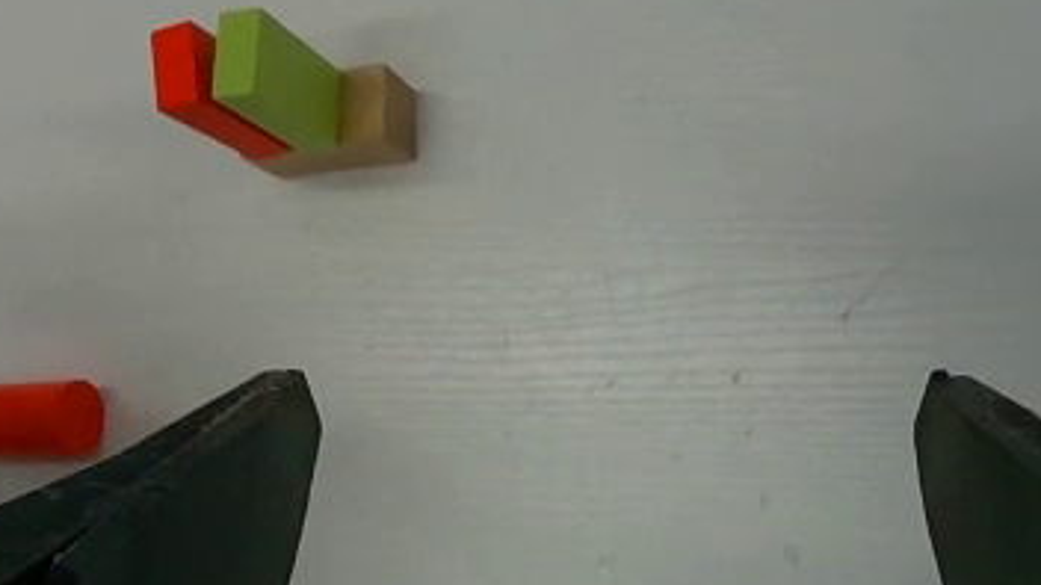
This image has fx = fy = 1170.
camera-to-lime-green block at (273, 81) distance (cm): 31.9
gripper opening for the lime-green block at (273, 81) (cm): 2.8
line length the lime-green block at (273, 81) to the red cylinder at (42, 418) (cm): 13.8
